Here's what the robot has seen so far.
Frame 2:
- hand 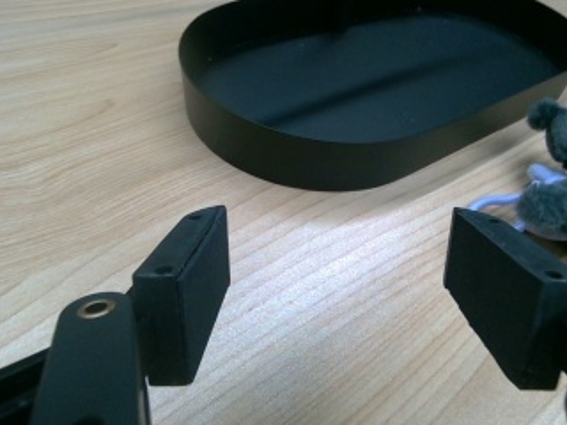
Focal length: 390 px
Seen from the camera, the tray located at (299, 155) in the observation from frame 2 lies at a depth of 16.8 cm.
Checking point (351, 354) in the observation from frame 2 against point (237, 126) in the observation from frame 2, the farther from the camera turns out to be point (237, 126) in the observation from frame 2.
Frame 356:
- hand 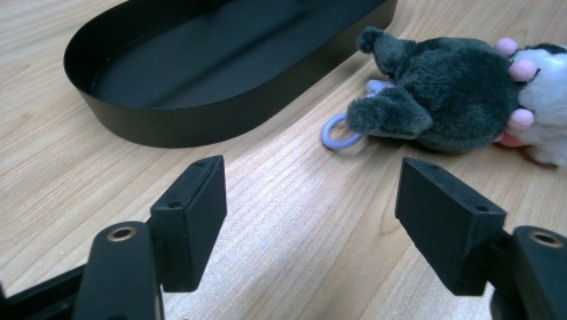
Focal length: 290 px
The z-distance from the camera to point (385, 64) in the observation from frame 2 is 26.1 cm.
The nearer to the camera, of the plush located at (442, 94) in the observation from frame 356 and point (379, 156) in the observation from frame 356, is the plush located at (442, 94) in the observation from frame 356.
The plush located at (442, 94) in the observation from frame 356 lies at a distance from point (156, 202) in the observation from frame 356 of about 13.5 cm.
